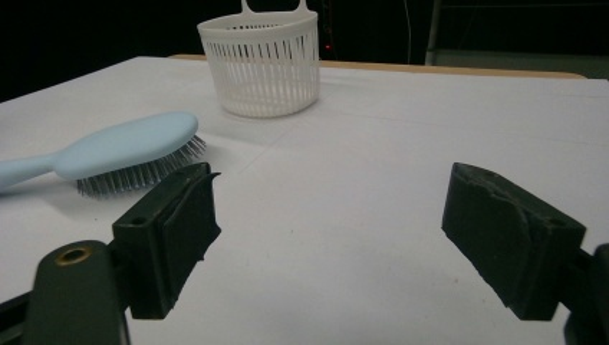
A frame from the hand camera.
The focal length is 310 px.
What is the range offset of the spot at 224,94 behind the spot at 188,321? -> About 7.7 in.
Is it the spot at 389,246 or the spot at 509,115 that's closer to the camera? -> The spot at 389,246.
Compute the depth of the spot at 397,153 in camera coordinates. -> About 10.3 in.
depth check: the spot at 194,216 beyond the spot at 503,171? -> No.
I'm wondering how far the spot at 224,94 is from the spot at 397,153. -> About 8.0 in.
The spot at 389,246 from the spot at 503,171, distance? -> About 4.5 in.
